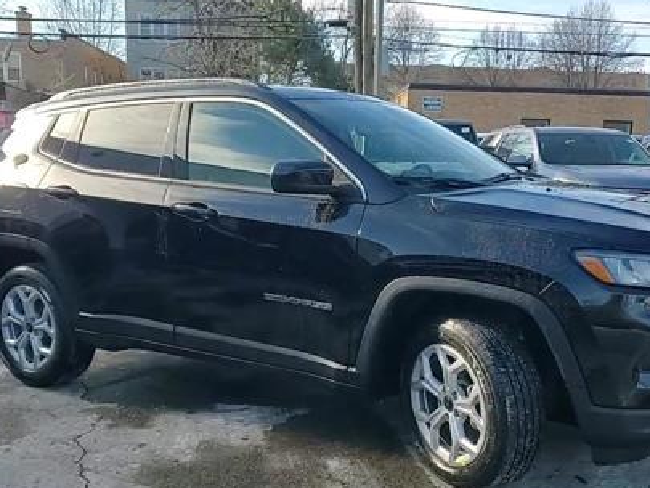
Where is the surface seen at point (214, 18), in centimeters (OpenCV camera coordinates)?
(-549, -1118, 4099)

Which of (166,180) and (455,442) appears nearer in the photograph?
(455,442)

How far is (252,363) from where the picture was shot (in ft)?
13.8

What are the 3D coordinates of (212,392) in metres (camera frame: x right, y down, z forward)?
(-0.72, 0.95, 5.15)

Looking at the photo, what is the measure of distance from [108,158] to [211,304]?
48.3 inches

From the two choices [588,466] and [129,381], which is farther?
[129,381]

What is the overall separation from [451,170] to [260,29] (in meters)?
38.6

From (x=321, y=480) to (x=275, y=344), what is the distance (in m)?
0.73

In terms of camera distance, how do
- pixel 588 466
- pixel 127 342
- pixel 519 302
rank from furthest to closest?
pixel 127 342 → pixel 588 466 → pixel 519 302

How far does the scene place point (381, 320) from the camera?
3683 millimetres

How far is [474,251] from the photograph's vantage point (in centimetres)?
343

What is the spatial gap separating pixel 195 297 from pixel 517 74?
2795 inches

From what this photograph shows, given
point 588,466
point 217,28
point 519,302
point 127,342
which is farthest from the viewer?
point 217,28

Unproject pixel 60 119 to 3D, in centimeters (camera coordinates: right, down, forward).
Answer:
(-170, -80, 528)

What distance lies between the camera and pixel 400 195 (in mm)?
3742

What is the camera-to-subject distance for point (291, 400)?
195 inches

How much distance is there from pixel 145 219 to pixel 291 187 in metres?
1.18

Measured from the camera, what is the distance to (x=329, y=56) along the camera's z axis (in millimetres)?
42878

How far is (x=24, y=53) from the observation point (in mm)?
46687

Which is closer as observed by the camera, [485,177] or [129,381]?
[485,177]

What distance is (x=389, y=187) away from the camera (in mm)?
3797

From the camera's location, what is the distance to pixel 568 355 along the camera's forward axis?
3.24 meters

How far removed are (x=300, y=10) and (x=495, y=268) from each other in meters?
40.4
